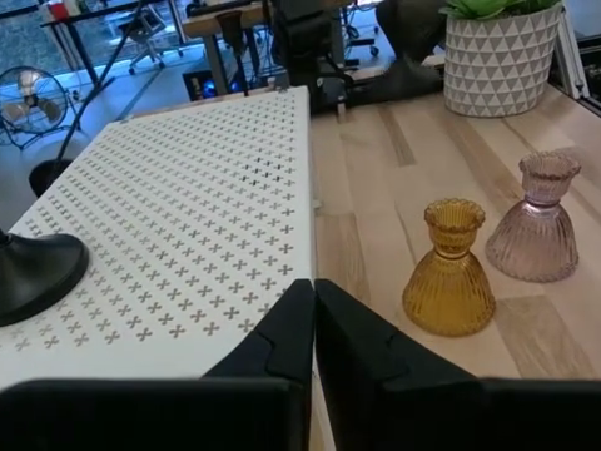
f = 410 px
Along the camera's viewing axis, the spot at (520, 25) is 0.533 m out.
When the spot at (423, 325) and the spot at (294, 317) are compared by camera distance, the farther is the spot at (423, 325).
Measured from the camera, the spot at (83, 155) is 0.379 m away.
